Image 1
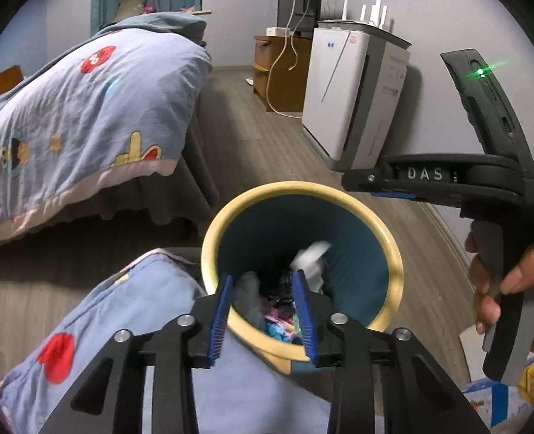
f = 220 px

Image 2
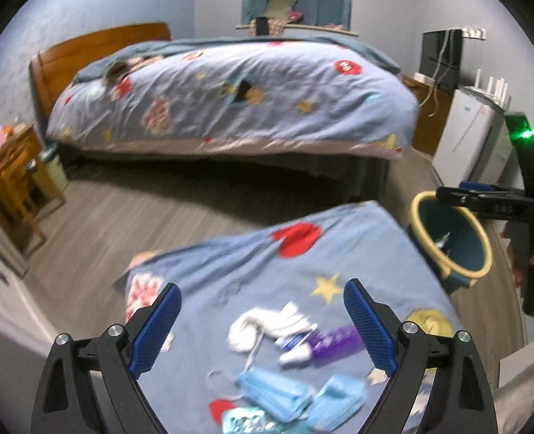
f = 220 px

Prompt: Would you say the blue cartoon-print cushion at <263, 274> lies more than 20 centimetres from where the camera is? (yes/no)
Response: Yes

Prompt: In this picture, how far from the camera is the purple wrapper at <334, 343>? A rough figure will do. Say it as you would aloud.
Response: Twenty-three centimetres

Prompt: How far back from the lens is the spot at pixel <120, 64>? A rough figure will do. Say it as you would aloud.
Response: Sixty-three centimetres

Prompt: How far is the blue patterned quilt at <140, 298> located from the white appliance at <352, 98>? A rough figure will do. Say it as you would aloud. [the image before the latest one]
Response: Seventy-nine centimetres

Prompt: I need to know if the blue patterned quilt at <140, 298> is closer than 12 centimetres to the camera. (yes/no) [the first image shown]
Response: No

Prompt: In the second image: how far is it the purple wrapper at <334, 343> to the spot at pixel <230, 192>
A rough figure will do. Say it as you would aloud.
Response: Sixty-nine centimetres

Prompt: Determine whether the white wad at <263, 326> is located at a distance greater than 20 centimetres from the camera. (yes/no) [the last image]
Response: Yes

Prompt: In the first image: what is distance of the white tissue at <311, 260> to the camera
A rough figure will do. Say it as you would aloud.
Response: Thirty-eight centimetres

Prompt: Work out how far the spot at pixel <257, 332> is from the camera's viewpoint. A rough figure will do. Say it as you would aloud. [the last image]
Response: Twenty-six centimetres

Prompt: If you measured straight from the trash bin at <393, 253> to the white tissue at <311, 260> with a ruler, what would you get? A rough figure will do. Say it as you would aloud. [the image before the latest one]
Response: Sixteen centimetres

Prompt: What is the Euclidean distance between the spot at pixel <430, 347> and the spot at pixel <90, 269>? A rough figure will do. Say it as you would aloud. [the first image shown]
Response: Ninety-eight centimetres

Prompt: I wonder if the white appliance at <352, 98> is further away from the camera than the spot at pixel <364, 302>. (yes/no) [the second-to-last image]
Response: Yes

